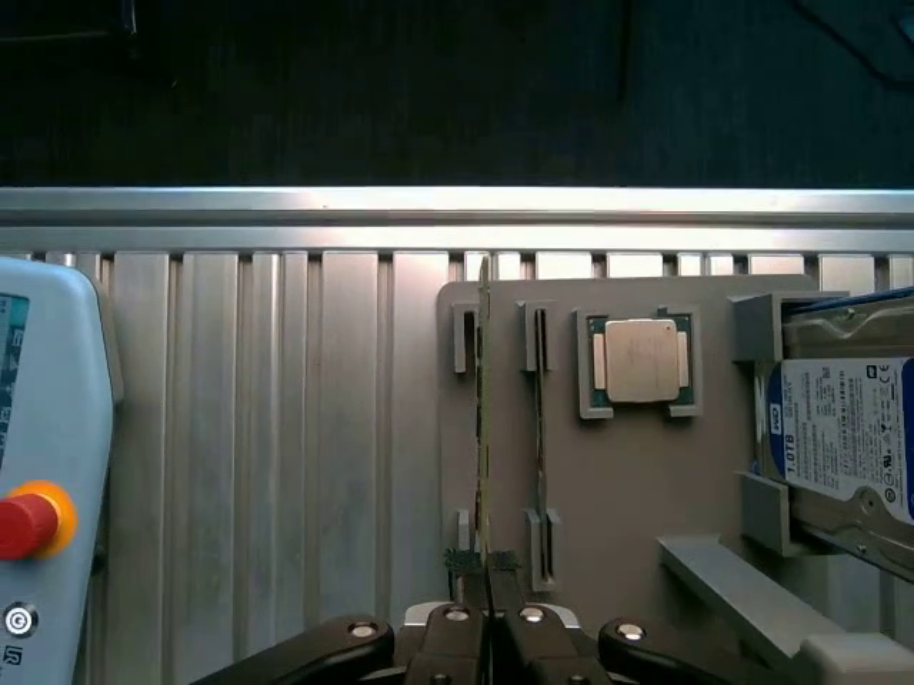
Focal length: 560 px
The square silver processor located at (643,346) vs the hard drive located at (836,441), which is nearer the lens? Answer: hard drive
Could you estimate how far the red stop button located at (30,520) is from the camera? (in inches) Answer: 10.0
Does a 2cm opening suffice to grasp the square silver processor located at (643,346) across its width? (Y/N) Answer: N
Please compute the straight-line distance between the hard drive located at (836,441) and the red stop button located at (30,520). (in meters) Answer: 0.355
